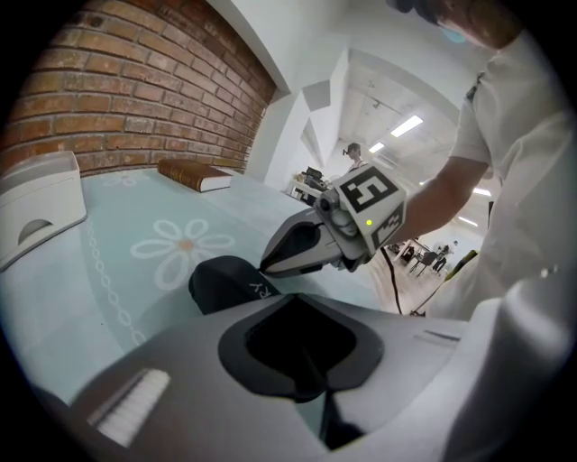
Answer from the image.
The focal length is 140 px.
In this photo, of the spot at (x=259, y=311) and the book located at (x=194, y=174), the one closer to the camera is the spot at (x=259, y=311).
